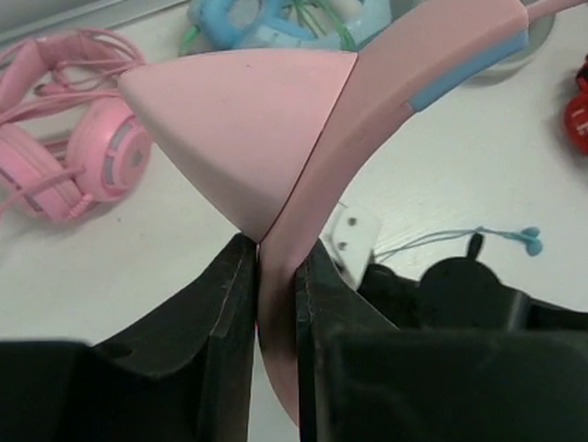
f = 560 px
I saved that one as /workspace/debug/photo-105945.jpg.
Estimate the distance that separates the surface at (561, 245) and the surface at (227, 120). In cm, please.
60 cm
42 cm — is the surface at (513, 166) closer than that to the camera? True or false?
false
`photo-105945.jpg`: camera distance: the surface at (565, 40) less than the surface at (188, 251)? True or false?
false
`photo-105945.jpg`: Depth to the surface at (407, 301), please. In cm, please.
43 cm
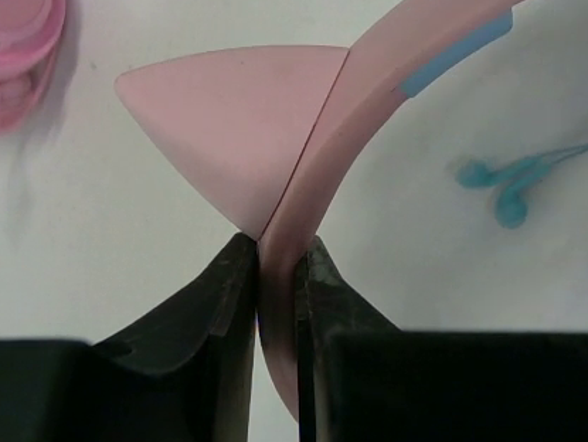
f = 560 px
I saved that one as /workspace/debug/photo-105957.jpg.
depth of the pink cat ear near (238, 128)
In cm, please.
12 cm
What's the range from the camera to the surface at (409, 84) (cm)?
10 cm
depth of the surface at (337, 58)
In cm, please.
11 cm
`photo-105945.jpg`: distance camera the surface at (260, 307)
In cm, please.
13 cm
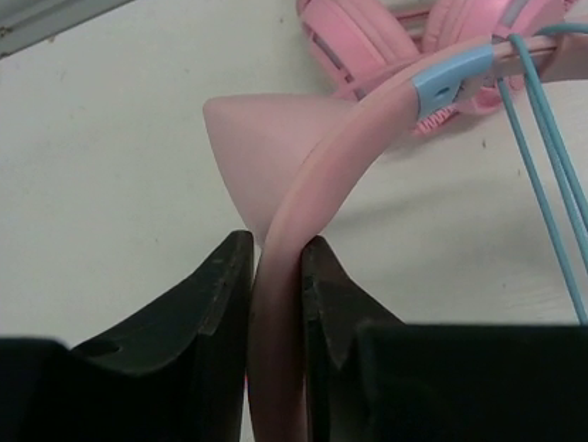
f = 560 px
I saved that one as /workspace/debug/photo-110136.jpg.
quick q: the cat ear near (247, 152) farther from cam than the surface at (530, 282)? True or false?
false
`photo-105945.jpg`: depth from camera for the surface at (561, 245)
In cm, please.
62 cm
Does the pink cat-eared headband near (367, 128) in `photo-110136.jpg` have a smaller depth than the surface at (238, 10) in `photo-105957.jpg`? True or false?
true
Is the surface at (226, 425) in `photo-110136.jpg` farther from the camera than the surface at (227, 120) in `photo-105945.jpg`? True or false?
false
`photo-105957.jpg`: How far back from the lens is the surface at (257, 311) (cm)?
14 cm
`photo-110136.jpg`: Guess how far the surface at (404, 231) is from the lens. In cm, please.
37 cm
